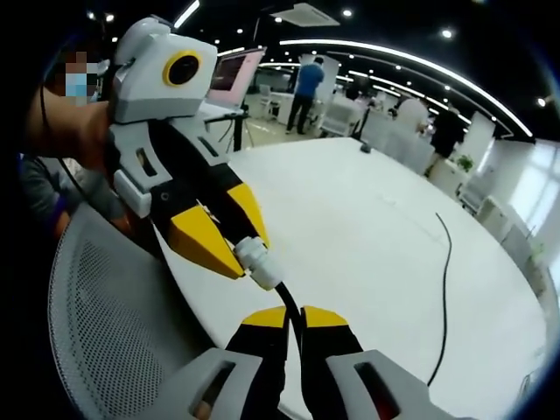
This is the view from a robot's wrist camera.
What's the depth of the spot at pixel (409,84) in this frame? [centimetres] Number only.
370.5
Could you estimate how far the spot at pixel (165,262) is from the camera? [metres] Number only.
0.264
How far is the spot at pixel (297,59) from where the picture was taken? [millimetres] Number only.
4197
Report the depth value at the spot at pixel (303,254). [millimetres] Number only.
323
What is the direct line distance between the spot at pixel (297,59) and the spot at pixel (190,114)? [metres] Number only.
6.290
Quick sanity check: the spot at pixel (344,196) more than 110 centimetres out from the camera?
No.
